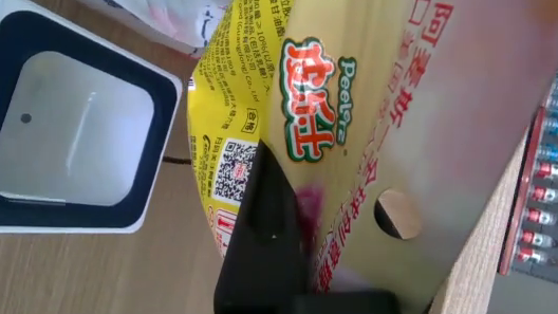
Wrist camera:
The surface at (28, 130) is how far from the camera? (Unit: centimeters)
12.7
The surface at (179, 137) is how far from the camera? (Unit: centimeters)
27.9
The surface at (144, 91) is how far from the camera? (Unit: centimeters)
16.7
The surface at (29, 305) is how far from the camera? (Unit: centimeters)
20.3
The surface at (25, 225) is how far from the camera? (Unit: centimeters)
13.4
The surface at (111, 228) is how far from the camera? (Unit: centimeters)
16.8
